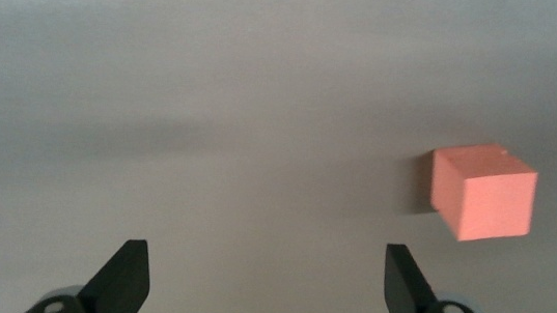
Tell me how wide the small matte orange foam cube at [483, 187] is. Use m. I'd estimate 0.085 m.
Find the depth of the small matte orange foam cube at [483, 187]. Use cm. That's 31.9 cm.
